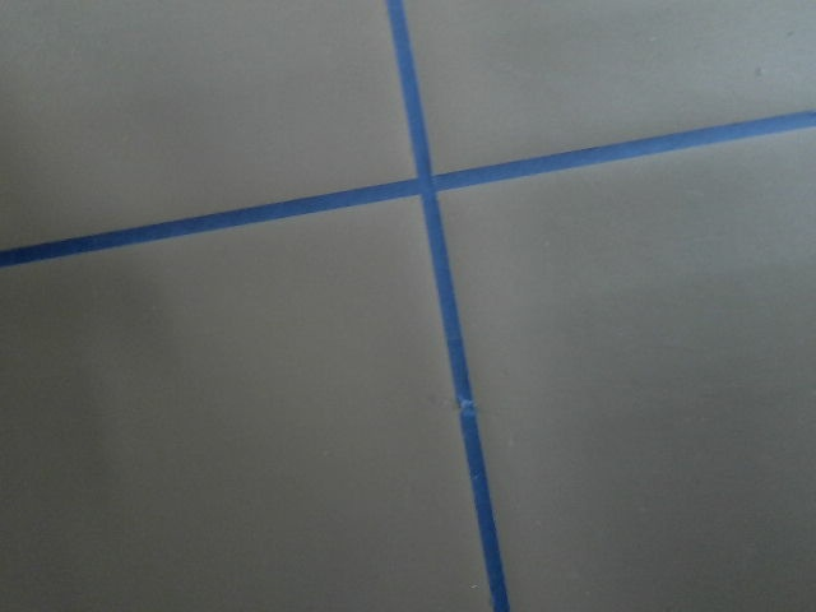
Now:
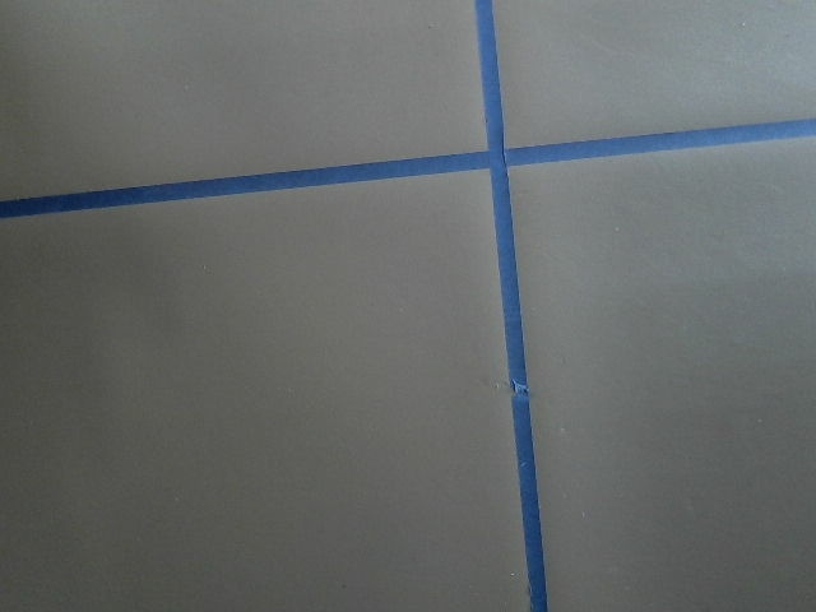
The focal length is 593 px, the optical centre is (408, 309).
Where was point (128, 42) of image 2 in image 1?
[68, 101]
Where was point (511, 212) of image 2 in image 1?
[444, 234]
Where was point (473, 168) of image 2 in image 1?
[404, 196]
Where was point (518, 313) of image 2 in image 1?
[458, 331]
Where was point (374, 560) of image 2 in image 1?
[337, 582]
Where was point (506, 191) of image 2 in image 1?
[438, 215]
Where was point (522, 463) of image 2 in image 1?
[473, 477]
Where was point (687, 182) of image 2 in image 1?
[611, 194]
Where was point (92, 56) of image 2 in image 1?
[35, 117]
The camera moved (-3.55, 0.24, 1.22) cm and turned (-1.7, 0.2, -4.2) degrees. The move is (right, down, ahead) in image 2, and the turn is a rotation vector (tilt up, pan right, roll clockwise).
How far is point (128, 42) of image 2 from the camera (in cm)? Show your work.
In image 1: (68, 101)
Lens distortion: small
Without the rotation = (68, 101) rotated by (1.7, -0.2, 4.2) degrees = (78, 56)
Shift in x = 78 - 128 = -50 px
Pixels from centre = 78 - 408 = -330 px
Depth = (focal length * move right - pixels from centre * move ahead) / shift = (593 * (-3.55) - (-330) * 1.22) / (-50) = (-2105.15 - (-402.6)) / (-50) = -1702.55 / (-50) = 34.1 cm
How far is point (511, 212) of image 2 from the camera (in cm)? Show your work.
In image 1: (444, 234)
Lens distortion: small
Without the rotation = (444, 234) rotated by (1.7, -0.2, 4.2) degrees = (448, 219)
Shift in x = 448 - 511 = -63 px
Pixels from centre = 448 - 408 = 40 px
Depth = (focal length * move right - pixels from centre * move ahead) / shift = (593 * (-3.55) - 40 * 1.22) / (-63) = (-2105.15 - 48.8) / (-63) = -2153.95 / (-63) = 34.2 cm
